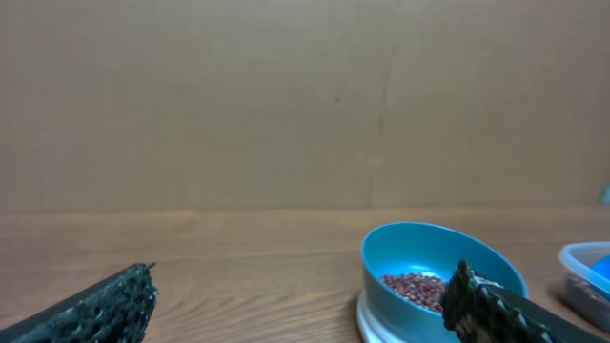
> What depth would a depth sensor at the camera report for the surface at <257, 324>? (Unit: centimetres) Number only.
36
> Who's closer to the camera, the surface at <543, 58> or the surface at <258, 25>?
surface at <258, 25>
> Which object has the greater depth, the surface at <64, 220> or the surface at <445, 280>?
surface at <64, 220>
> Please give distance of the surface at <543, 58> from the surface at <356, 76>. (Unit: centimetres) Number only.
43
